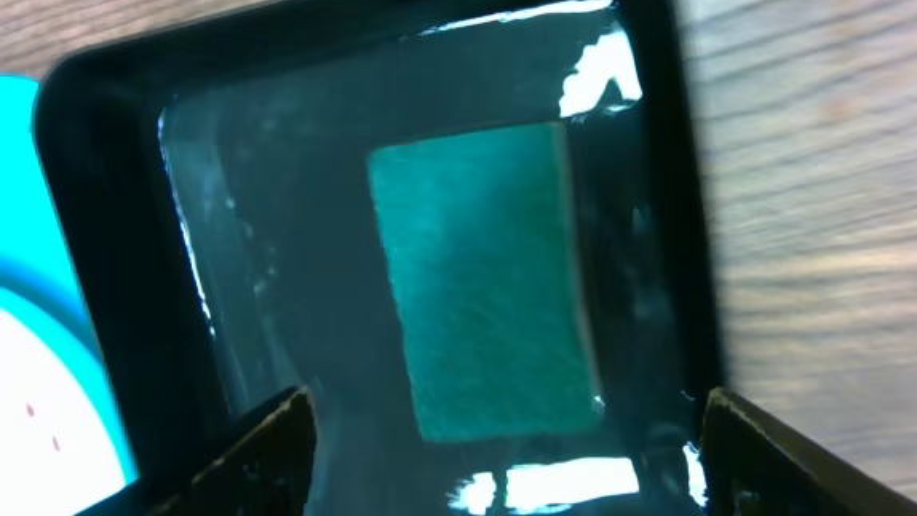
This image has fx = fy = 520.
gripper lateral delta to the green sponge at [470, 189]	0.010 meters to the left
Vertical gripper aim correction toward the green sponge at [470, 189] (wrist cam)	Up
remaining end effector advance to the green sponge at [470, 189]	0.065 meters
